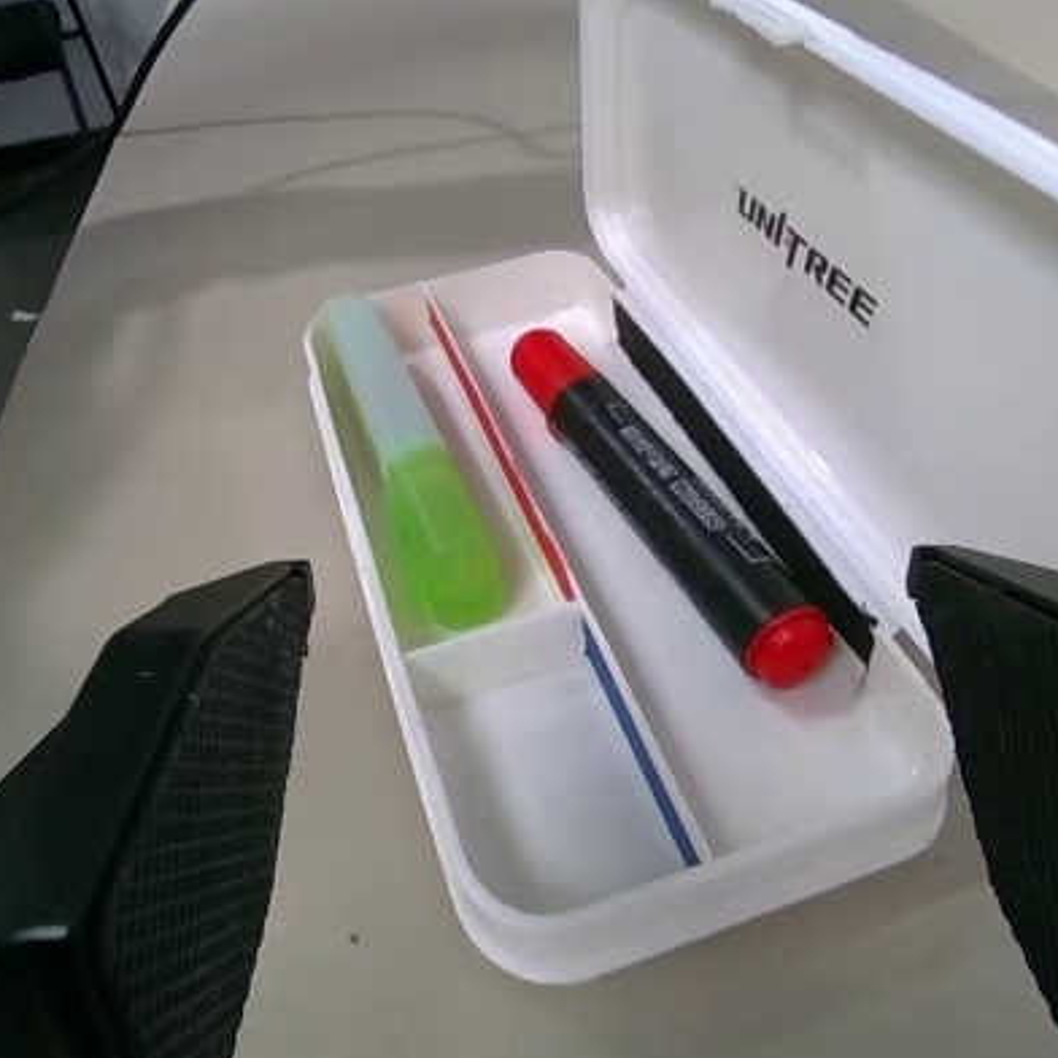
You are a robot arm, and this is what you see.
how wide would u say the red marker is
I need it in cm. Just the number.
1.6

Work out how far the green highlighter at (446,546) is from the red marker at (727,573). I need it in cm. Just the number.
5.6

